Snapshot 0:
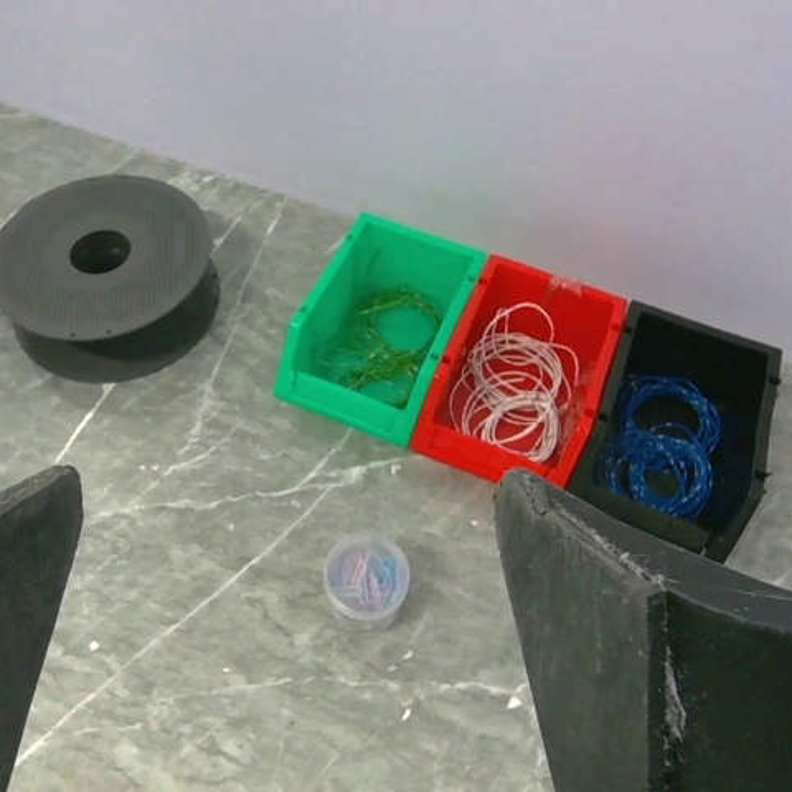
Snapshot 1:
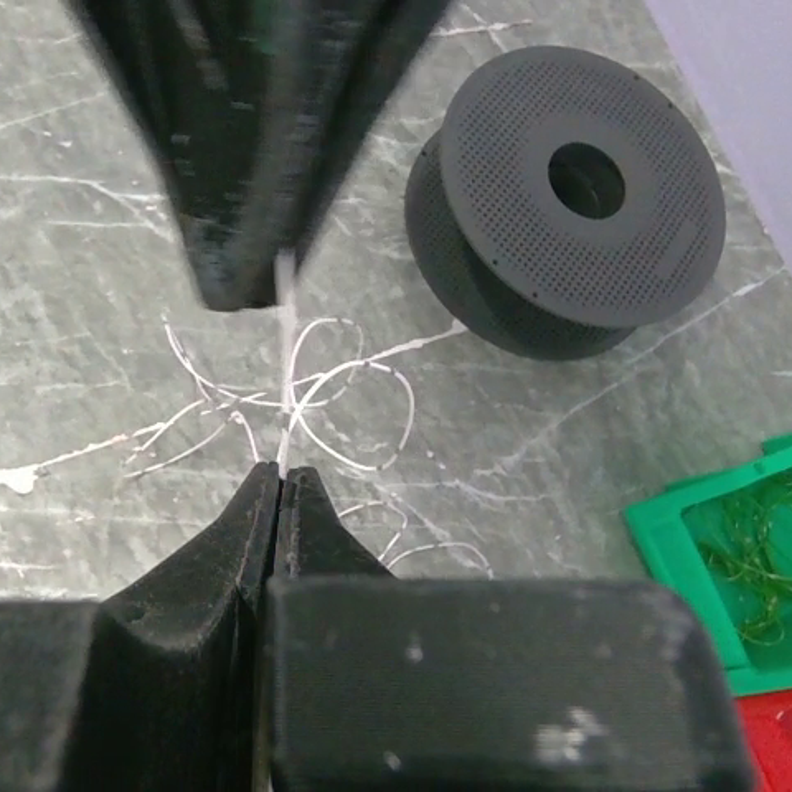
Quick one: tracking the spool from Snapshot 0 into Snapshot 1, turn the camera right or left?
Right

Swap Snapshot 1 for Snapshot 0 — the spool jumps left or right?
Left

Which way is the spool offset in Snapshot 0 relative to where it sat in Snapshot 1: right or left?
Left

